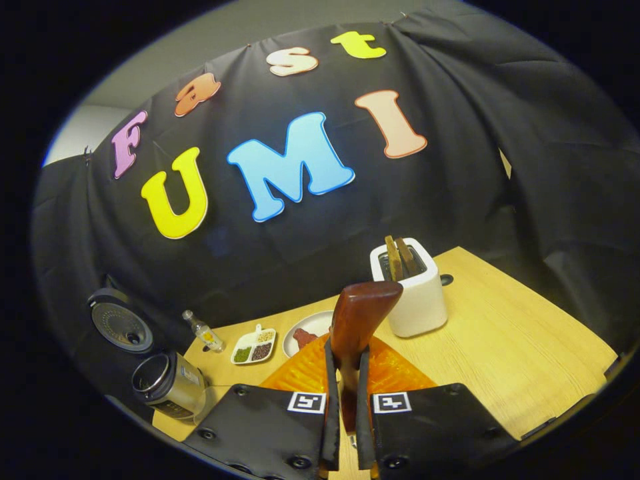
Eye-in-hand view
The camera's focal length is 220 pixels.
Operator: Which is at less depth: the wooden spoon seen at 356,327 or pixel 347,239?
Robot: The wooden spoon seen at 356,327
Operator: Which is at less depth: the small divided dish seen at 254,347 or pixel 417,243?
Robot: Pixel 417,243
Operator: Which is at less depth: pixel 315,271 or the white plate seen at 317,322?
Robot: The white plate seen at 317,322
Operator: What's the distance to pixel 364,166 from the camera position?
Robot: Approx. 0.675 m
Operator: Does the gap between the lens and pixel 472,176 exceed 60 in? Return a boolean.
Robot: False
